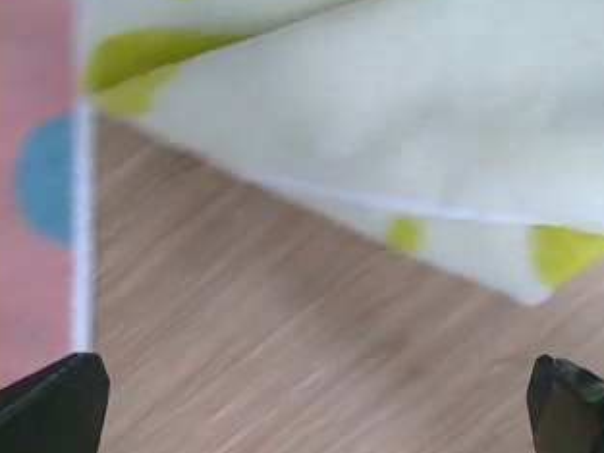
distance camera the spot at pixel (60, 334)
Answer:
27.7 cm.
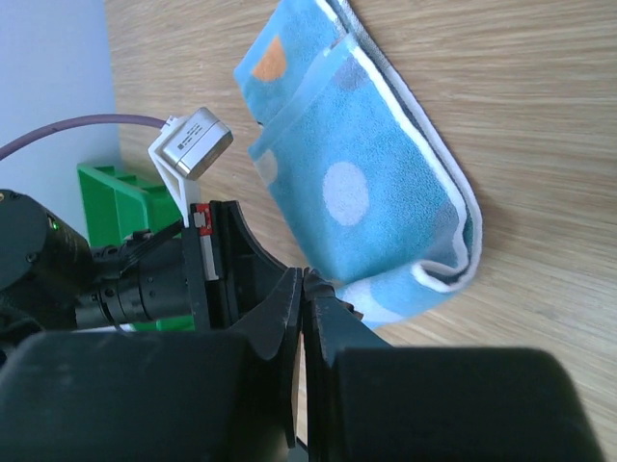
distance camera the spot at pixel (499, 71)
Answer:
19.1 cm.
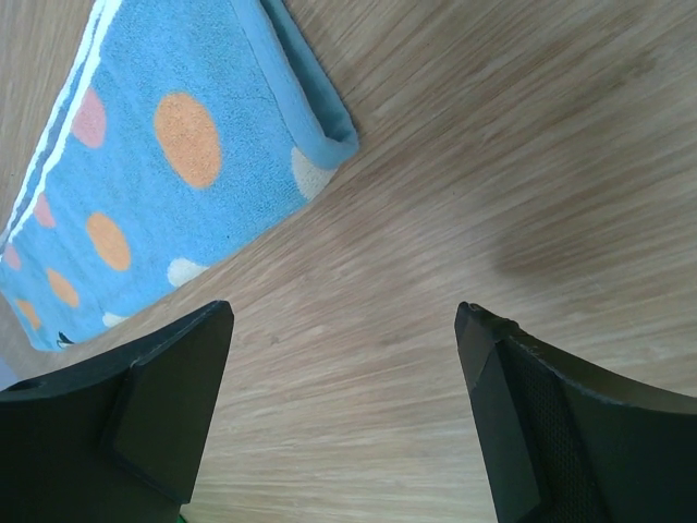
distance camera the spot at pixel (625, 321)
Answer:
14.1 cm.
